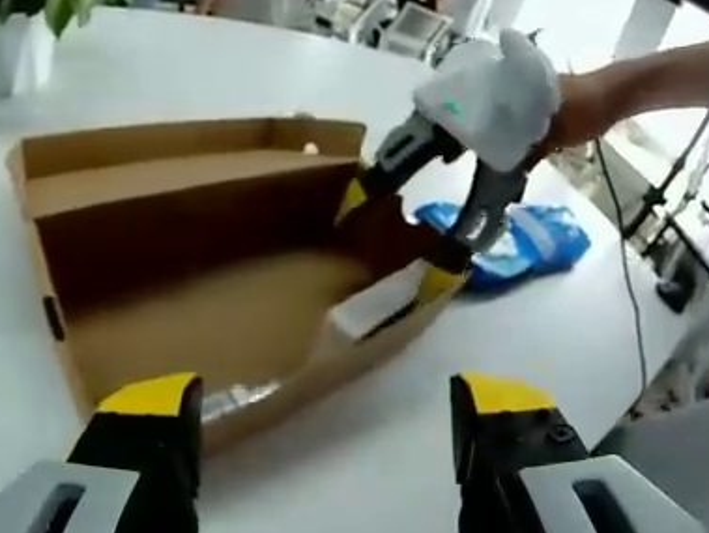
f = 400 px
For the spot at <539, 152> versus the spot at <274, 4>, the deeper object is the spot at <274, 4>.
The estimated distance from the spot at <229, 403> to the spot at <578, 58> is 5.607 m.
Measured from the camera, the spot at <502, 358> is 0.383 m away.
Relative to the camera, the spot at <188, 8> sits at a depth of 2.412 m.
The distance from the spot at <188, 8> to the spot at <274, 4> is 0.737 m.
